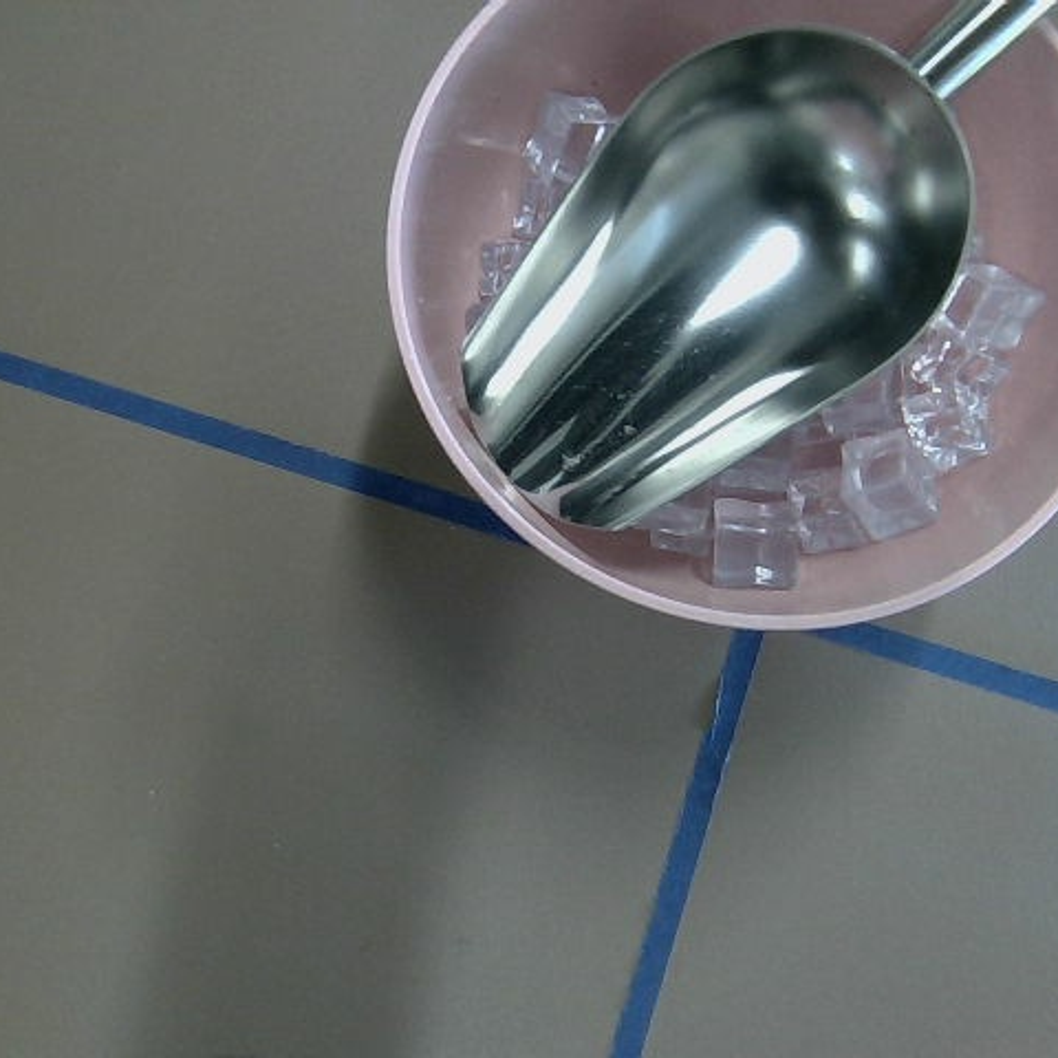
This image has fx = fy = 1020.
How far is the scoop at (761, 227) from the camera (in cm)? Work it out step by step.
True size: about 9.7 cm
Edges: (622, 124), (911, 338)
Size in pixels = sqrt((911 - 622)^2 + (338 - 124)^2) = 360 px
Distance from the camera = focal length * true size / size in pixels = 1020 * 9.7 / 360 = 27.5 cm
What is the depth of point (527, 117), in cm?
32.1
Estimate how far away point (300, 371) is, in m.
0.36
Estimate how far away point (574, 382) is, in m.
0.29
